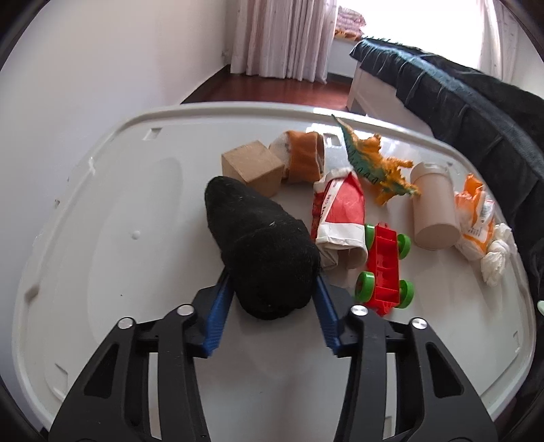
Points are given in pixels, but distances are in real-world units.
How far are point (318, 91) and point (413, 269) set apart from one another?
1.60 metres

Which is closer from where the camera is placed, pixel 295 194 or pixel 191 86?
pixel 295 194

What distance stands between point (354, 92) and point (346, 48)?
76.7 centimetres

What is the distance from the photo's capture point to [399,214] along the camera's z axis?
17.3 cm

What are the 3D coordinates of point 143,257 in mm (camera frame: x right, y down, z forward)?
(-94, 26, 128)

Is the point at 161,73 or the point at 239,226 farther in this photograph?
the point at 161,73

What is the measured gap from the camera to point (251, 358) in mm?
99

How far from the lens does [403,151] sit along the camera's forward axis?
9.53 inches

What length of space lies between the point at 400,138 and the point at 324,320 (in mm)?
305

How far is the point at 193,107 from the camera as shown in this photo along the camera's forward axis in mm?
251

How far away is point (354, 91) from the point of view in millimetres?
1019

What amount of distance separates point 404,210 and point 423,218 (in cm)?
3.5

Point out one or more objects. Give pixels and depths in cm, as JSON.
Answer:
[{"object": "dinosaur", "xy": [377, 164], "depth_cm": 16.7}, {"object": "tabletop", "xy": [112, 210], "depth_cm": 14.8}, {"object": "box", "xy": [252, 166], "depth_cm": 14.4}, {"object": "black sock", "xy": [258, 244], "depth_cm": 9.6}, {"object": "cup", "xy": [434, 207], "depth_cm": 13.8}, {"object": "red-and-white wrapper", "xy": [339, 210], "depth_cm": 12.8}]

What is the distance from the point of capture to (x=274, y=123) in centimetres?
24.3

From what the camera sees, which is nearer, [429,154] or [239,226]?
[239,226]

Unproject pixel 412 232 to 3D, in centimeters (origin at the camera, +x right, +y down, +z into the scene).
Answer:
(12.8, 1.1, 16.3)

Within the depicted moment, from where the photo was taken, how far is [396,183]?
0.16 m

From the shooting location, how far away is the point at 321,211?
134mm
